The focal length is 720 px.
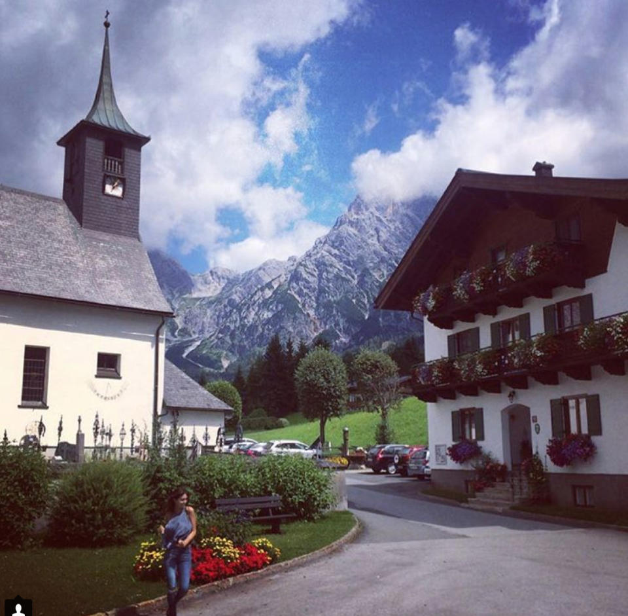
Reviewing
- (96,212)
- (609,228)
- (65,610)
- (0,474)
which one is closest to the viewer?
(65,610)

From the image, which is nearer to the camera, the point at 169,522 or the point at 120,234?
the point at 169,522

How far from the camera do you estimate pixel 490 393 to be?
1070 inches

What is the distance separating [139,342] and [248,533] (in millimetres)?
17499

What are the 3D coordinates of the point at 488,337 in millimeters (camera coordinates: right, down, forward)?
(6746, 1139, 28016)

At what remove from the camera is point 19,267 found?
27.9 metres

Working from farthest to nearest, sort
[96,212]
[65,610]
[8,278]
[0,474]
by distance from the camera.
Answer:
[96,212], [8,278], [0,474], [65,610]

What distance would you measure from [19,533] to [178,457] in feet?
14.0

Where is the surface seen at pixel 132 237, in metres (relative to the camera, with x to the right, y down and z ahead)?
(-8.51, -3.28, 33.94)

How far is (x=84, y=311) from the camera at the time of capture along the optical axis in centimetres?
2886

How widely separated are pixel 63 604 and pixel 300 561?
4.85m

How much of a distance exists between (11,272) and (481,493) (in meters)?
19.2

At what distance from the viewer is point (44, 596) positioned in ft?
34.9

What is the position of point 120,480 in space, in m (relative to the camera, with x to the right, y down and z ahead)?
(-4.20, 3.75, 15.73)

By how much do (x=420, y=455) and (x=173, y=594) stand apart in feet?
90.3

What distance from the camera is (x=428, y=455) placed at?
35625 mm

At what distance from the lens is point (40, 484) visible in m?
15.3

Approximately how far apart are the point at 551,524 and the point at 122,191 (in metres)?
23.7

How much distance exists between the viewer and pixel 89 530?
1505 cm

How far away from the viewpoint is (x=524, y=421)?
27359mm

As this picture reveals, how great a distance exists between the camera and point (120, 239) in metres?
33.4

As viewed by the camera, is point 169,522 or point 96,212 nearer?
point 169,522

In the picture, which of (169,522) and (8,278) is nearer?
(169,522)
